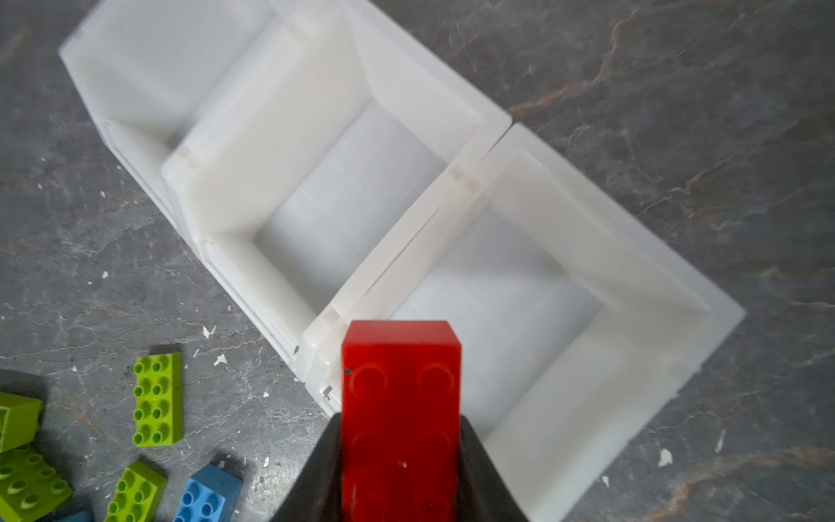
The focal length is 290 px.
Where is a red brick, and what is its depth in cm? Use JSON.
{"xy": [401, 383], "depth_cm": 7.5}
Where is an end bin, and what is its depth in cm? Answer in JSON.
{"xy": [532, 290], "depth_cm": 20.2}
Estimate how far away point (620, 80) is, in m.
0.210
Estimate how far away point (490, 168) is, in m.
0.138
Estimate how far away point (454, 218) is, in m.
0.139
